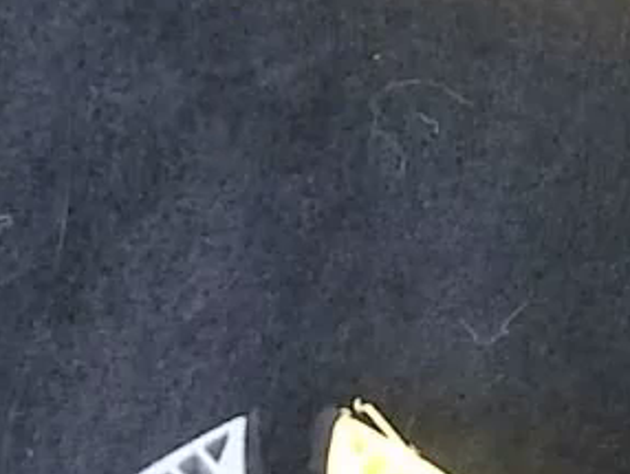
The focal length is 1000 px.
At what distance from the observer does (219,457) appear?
118 millimetres

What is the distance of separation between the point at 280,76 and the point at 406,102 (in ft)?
0.060

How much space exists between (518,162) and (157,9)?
0.056 m

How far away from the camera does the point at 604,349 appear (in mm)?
138

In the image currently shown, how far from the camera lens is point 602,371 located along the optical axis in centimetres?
13.7

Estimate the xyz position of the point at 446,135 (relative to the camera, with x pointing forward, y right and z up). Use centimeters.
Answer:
(14.2, 1.8, 1.4)

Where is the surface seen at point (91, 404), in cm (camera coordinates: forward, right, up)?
(13.6, -3.1, -2.3)

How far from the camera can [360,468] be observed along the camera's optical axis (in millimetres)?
116

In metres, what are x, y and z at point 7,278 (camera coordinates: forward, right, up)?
(0.139, -0.043, -0.006)

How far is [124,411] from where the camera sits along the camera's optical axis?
0.447 feet

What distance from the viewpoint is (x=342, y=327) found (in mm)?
138

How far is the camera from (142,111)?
0.469ft

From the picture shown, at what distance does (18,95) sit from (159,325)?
0.038m

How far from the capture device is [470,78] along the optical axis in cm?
14.4

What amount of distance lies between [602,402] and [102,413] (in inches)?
2.70

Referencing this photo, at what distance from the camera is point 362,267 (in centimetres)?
14.0

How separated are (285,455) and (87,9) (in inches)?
2.72
